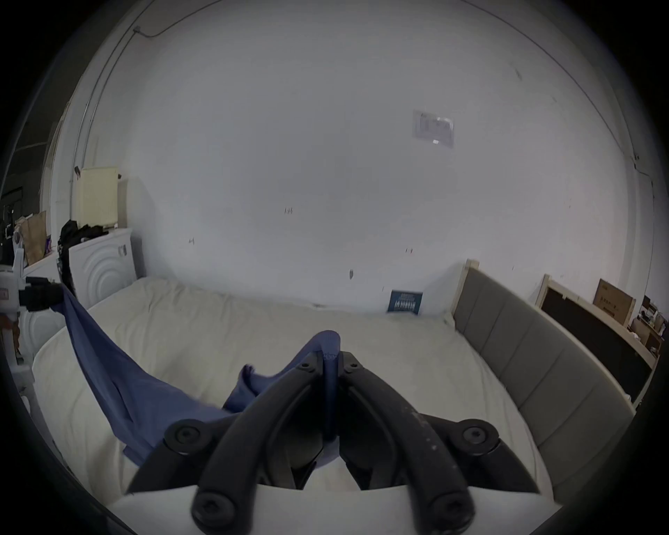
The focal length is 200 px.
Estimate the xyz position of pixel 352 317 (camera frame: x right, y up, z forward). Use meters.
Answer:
(0.083, -0.235, 0.925)

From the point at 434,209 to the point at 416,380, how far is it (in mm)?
762

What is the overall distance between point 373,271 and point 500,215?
81.7 cm

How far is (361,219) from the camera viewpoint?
0.905 meters

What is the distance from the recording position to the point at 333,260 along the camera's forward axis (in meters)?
0.970

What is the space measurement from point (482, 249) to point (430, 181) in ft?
1.570

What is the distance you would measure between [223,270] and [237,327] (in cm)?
45.3

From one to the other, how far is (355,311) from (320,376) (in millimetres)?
964

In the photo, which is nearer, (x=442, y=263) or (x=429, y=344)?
(x=429, y=344)

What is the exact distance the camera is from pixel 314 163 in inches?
33.11

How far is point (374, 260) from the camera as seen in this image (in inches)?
37.73

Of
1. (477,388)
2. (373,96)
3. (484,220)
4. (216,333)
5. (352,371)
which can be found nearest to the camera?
(352,371)

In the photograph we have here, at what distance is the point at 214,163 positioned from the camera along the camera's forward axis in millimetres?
858

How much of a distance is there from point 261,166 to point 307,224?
38.2 cm

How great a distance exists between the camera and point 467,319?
75.9 cm

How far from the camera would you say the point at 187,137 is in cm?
80.3

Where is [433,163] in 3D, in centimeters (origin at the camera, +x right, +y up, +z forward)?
(47.7, 50.8, 79.4)

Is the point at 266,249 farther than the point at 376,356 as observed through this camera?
Yes

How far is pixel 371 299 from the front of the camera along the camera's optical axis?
101.7 cm

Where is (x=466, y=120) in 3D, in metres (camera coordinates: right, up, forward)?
(0.694, 0.778, 0.693)

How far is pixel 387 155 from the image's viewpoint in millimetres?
807

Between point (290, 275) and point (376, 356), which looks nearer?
point (376, 356)

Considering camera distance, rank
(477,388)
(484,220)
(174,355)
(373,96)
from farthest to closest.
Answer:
(484,220), (373,96), (174,355), (477,388)
